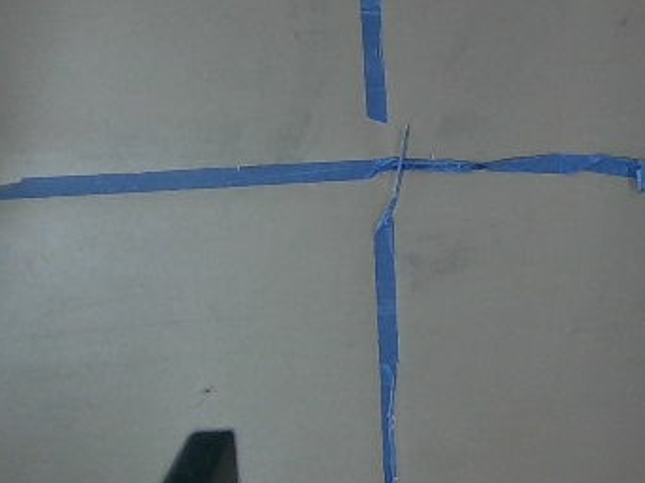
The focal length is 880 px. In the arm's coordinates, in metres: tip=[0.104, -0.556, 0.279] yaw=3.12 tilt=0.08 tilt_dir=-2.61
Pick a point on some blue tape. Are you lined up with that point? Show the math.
Blue tape: pixel (368, 66)
Spot straight below the gripper: (423, 212)
Gap right in the picture ~ -0.027 m
Gap up in the picture ~ 0.073 m
Picture right, in the arm's axes = (cos(yaw), sin(yaw)) = (cos(3.12), sin(3.12)) = (-1.000, 0.022)
Picture up, in the arm's axes = (-sin(yaw), cos(yaw)) = (-0.022, -1.000)
Move = gap right * picture right + gap up * picture up = -0.027 * (-1.000, 0.022) + 0.073 * (-0.022, -1.000) = (0.025, -0.074) m
Target = tip + move = (0.104, -0.556) + (0.025, -0.074) = (0.129, -0.630) m
Length of the move = sqrt(0.025**2 + (-0.074)**2) = 0.078 m
Lined up (within 0.02 m)? 0.078 >= 0.02, so no
